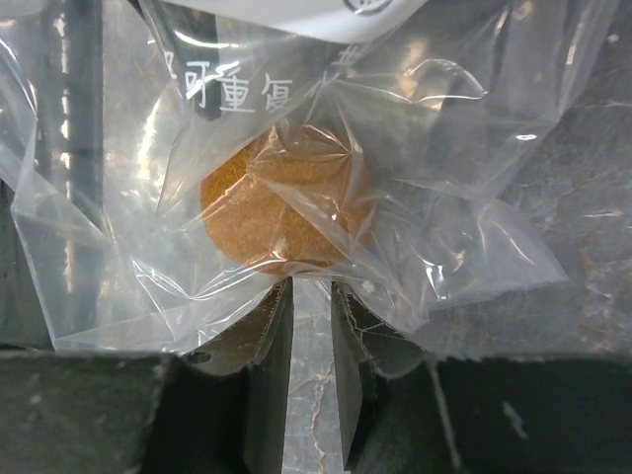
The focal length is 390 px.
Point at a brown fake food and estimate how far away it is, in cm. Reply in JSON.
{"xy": [297, 163], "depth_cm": 15.3}
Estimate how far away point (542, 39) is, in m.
0.144
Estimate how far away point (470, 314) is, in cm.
17.6
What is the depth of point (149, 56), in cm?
18.3
